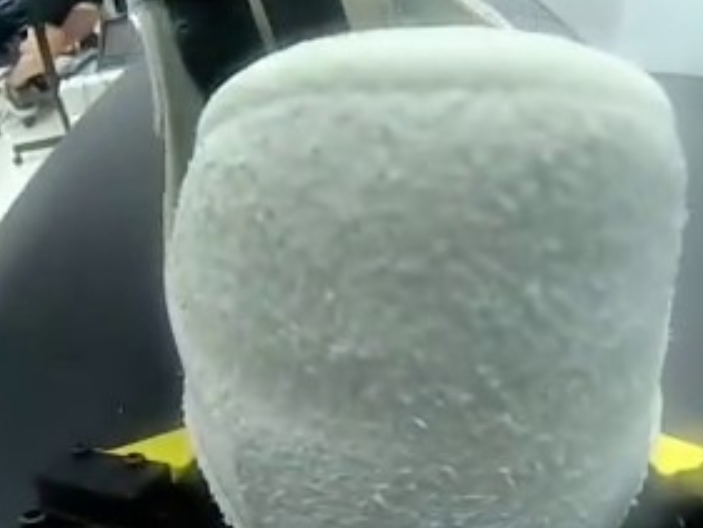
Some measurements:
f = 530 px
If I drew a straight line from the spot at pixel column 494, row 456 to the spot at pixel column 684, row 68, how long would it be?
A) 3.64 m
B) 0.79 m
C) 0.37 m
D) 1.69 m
C
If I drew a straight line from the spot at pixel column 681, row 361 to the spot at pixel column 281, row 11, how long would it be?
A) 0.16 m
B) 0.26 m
A
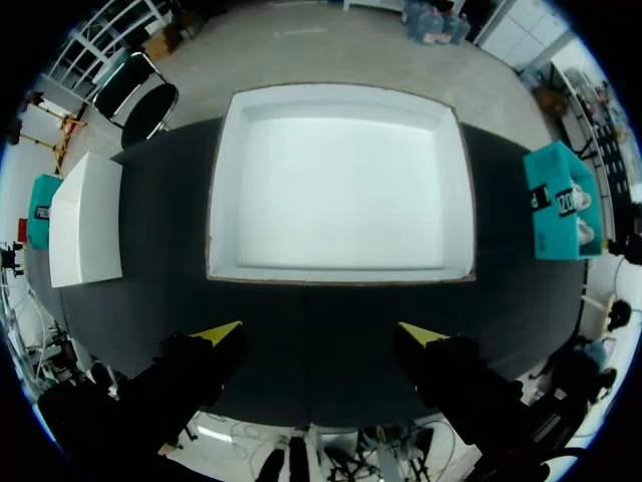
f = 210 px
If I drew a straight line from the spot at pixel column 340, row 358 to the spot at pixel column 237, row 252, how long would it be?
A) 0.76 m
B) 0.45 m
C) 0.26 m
C
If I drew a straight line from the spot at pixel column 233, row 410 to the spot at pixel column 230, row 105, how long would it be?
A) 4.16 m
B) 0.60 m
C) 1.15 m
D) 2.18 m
B
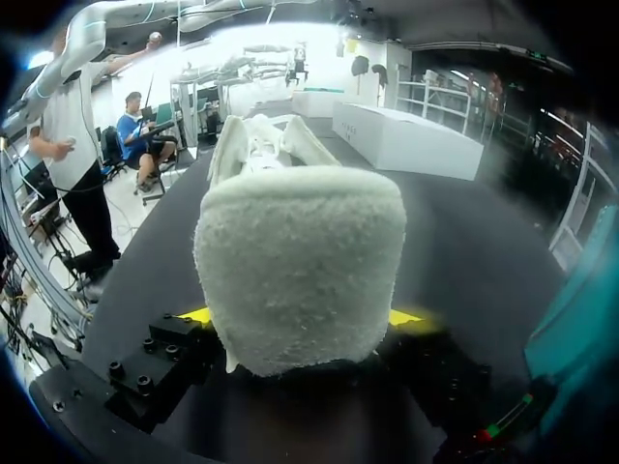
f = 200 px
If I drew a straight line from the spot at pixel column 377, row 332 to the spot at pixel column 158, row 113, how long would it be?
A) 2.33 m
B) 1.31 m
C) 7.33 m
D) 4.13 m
A
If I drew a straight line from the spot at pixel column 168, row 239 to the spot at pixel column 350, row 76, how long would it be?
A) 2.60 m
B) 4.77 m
B
